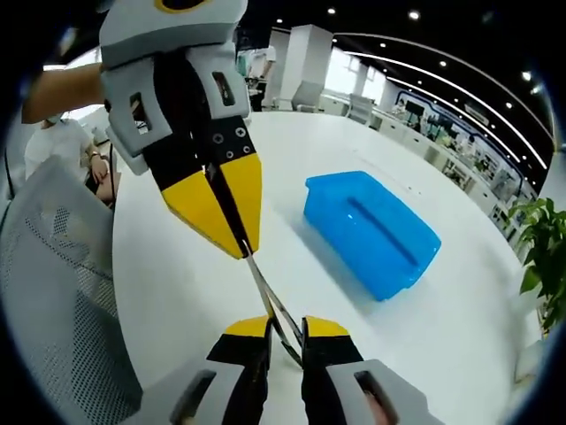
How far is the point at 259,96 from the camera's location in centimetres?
189.5

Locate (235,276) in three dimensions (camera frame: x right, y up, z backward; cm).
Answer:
(-4.9, -5.1, -17.4)

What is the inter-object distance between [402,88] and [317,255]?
20.294ft

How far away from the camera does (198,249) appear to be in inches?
7.41

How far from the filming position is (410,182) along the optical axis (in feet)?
1.392

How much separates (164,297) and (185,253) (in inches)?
2.18

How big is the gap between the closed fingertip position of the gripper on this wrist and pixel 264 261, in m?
0.075

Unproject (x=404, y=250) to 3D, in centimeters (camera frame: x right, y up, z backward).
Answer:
(17.1, -3.7, -22.7)

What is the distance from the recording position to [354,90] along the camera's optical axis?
3.739 meters

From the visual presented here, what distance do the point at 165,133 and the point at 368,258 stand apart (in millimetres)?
192

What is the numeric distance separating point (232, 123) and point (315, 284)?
0.160 m

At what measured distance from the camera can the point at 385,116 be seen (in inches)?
76.30

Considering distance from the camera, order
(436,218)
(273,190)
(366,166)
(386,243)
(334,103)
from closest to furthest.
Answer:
1. (386,243)
2. (273,190)
3. (436,218)
4. (366,166)
5. (334,103)

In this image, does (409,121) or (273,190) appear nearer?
(273,190)

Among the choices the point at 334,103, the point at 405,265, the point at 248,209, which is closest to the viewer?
the point at 248,209

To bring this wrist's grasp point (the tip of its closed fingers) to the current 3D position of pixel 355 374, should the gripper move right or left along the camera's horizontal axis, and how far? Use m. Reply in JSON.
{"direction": "right", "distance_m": 0.020}

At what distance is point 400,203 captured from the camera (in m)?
0.231

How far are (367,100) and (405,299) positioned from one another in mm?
2638

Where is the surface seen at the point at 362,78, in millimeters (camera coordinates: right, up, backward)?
(2029, 3864, -3509)

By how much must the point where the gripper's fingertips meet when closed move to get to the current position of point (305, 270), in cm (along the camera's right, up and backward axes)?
(1.7, 1.3, -6.6)

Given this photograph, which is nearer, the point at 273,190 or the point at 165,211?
the point at 165,211

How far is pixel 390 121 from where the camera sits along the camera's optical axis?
1.838 m

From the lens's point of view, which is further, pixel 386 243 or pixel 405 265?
pixel 386 243

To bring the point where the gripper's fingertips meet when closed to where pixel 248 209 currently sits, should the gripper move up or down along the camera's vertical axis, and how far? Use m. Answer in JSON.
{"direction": "up", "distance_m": 0.069}

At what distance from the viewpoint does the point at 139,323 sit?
0.114m

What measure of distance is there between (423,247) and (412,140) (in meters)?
2.240

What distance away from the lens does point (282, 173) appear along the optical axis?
12.79 inches
